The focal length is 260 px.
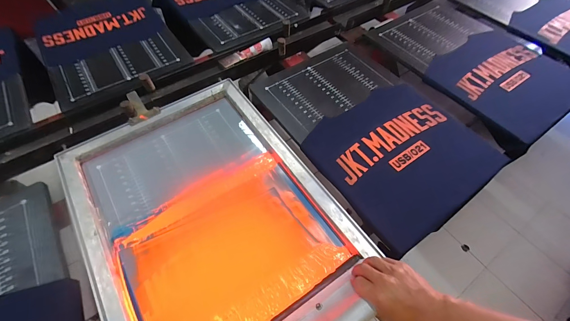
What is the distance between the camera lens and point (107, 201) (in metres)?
0.582

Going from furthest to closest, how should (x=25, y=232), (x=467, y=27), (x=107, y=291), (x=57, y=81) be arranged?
1. (x=467, y=27)
2. (x=57, y=81)
3. (x=25, y=232)
4. (x=107, y=291)

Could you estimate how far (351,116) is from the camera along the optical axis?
0.719m

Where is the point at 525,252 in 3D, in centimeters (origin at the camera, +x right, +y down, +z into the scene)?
(116.5, 44.6, 127.5)

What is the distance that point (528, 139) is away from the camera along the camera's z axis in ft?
2.745

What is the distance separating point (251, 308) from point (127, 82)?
712mm

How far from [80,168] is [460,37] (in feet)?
3.856

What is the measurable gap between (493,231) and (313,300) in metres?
1.310

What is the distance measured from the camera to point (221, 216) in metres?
0.568

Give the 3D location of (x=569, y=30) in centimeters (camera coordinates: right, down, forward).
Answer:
(97.9, -44.9, 90.8)

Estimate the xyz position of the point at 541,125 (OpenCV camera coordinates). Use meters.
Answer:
(0.787, -0.109, 0.809)

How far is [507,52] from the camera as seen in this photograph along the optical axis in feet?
2.801

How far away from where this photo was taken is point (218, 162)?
0.647 m

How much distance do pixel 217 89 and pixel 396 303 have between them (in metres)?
0.634

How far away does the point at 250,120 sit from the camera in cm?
67.6

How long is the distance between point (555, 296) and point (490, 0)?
128.9 cm

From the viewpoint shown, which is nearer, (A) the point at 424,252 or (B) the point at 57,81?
(B) the point at 57,81

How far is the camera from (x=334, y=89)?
772 mm

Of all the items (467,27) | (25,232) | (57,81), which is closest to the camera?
(25,232)

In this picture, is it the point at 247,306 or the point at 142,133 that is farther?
the point at 142,133

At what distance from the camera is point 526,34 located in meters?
0.913

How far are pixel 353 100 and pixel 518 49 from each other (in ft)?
1.948
